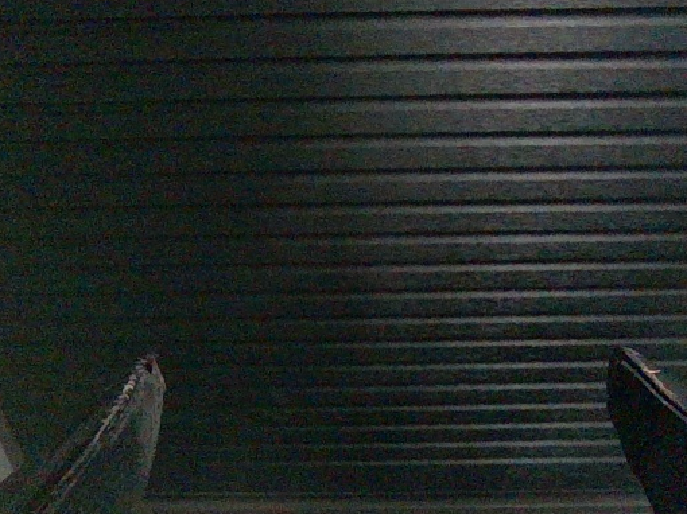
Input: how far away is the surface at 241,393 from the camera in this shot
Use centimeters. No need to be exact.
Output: Depth: 44 cm.
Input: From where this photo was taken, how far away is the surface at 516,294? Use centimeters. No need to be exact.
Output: The camera is 39 cm from the surface at 516,294.
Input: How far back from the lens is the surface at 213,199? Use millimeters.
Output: 348 mm or so.
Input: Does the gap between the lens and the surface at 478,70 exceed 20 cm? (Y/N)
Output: Y.
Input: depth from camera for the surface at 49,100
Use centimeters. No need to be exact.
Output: Its depth is about 31 cm.
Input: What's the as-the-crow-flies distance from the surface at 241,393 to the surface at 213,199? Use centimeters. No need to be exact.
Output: That's roughly 17 cm.
